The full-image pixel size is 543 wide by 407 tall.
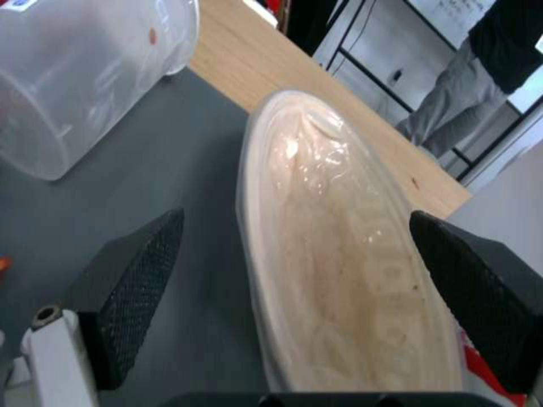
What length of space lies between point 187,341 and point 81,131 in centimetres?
10.4

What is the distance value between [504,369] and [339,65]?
2.660 metres

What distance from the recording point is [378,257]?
209 millimetres

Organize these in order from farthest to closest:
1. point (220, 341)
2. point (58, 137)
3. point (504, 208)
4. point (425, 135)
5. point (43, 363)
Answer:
point (425, 135) > point (504, 208) > point (220, 341) > point (58, 137) > point (43, 363)

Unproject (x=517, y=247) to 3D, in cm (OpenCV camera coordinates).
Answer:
(15.8, 2.1, 17.4)

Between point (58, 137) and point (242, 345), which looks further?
point (242, 345)

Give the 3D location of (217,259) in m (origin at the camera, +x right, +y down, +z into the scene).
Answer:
(-0.038, 0.029, 0.191)

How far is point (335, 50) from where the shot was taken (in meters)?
2.384

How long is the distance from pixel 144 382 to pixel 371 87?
108.48 inches

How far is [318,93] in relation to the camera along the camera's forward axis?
427 mm

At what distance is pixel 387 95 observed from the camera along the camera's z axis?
2.563 meters

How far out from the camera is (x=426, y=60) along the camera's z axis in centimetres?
235.7

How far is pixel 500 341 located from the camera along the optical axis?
0.252ft

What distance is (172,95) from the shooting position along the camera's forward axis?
253mm

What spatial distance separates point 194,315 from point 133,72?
12.0 centimetres

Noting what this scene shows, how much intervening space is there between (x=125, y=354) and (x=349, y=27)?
8.409 feet

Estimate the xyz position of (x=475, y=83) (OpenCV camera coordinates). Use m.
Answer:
(1.062, -0.470, 1.409)

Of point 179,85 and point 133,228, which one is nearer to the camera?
point 133,228

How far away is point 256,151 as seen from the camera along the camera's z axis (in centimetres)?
16.1

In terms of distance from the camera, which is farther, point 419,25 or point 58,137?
point 419,25

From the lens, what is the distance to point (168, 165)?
0.210m

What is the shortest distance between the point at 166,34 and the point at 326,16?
234.6 centimetres

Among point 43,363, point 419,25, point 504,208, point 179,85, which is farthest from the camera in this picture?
point 419,25
